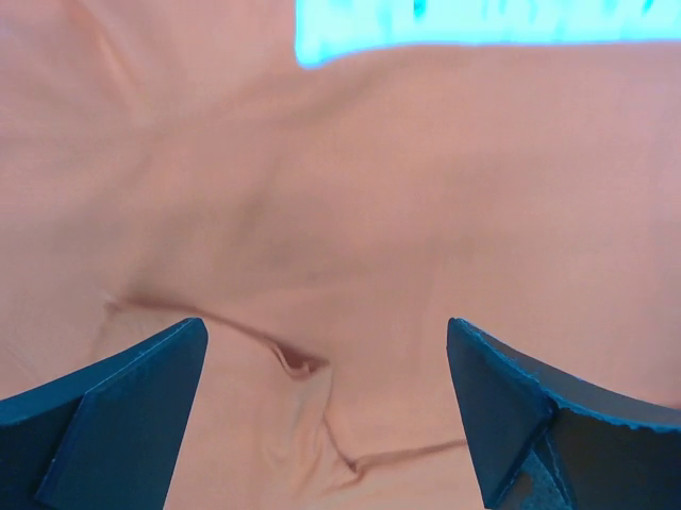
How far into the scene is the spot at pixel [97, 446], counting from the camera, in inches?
3.3 inches
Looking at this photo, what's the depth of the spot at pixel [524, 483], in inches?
3.4 inches
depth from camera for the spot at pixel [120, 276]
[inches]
9.0 inches
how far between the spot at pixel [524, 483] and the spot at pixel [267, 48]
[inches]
8.9 inches
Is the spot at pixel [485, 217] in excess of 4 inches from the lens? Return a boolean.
true
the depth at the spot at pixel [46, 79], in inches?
8.2 inches
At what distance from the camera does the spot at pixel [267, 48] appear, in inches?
8.7 inches
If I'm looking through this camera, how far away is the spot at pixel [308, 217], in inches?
9.4 inches
